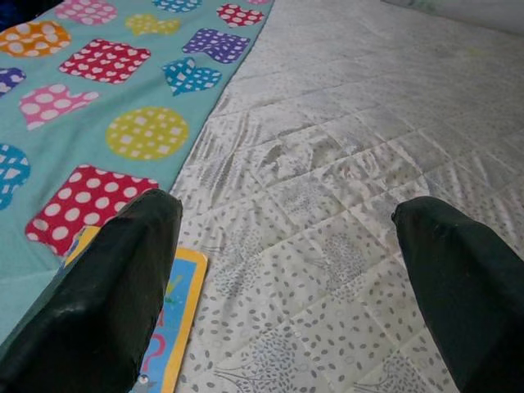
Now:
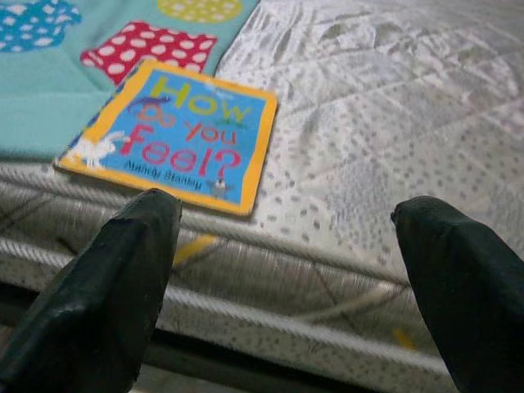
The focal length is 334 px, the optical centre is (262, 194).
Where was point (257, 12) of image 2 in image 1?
[203, 135]
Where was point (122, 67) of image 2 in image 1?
[66, 231]
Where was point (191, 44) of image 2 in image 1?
[134, 191]
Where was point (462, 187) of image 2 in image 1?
[360, 354]
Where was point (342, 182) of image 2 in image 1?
[255, 359]
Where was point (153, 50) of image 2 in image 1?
[97, 204]
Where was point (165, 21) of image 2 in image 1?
[112, 162]
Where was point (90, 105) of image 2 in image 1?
[32, 290]
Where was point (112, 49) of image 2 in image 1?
[58, 207]
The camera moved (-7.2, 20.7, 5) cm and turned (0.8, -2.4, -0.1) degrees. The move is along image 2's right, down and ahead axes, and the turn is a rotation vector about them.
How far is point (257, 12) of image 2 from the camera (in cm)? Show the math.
In image 1: (203, 135)
Lens distortion: small
With the camera's turn undone = (203, 135) rotated by (-0.8, 2.4, 0.1) degrees = (218, 140)
Shift in y = 140 - 12 = 128 px
Pixels from centre = 140 - 194 = -54 px
Depth = (focal length × move down - pixels from centre × move ahead) / shift = (334 × 20.7 - (-54) × 5) / 128 = (6913.8 - (-270)) / 128 = 7183.8 / 128 = 56.1 cm
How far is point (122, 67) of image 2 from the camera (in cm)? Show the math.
In image 1: (66, 231)
Lens distortion: small
With the camera's turn undone = (66, 231) rotated by (-0.8, 2.4, 0.1) degrees = (84, 234)
Shift in y = 234 - 67 = 167 px
Pixels from centre = 234 - 194 = 40 px
Depth = (focal length × move down - pixels from centre × move ahead) / shift = (334 × 20.7 - 40 × 5) / 167 = (6913.8 - 200) / 167 = 6713.8 / 167 = 40.2 cm
